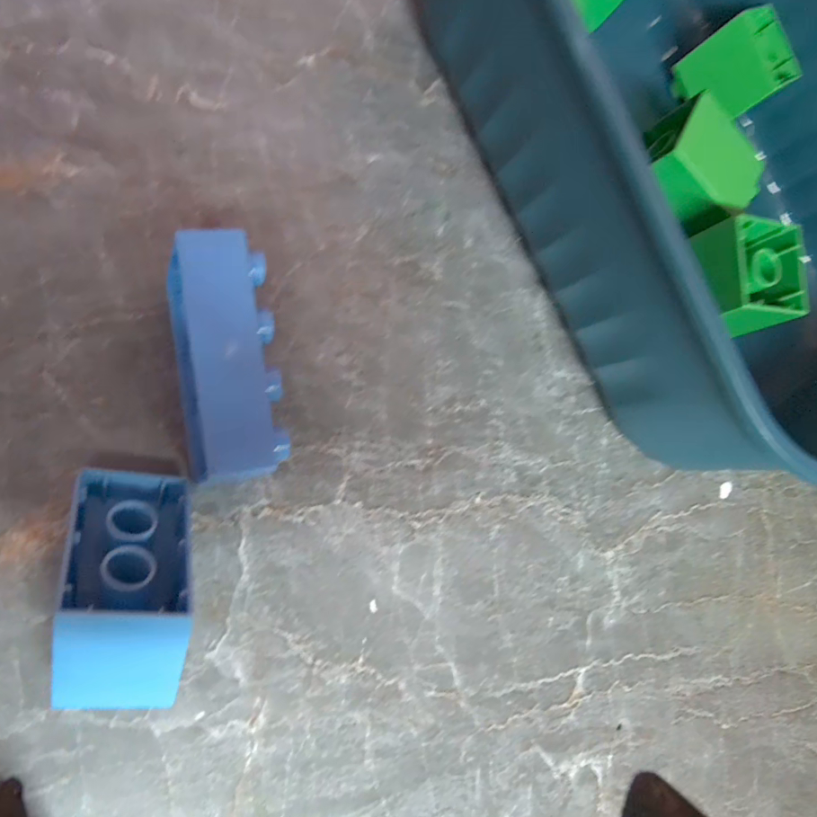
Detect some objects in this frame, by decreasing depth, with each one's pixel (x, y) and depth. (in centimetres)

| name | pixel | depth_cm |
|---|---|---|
| green toy brick | [751, 57] | 23.9 |
| green toy brick | [705, 166] | 22.3 |
| green toy brick | [753, 266] | 21.7 |
| blue toy brick | [228, 390] | 16.3 |
| blue toy brick | [121, 628] | 14.3 |

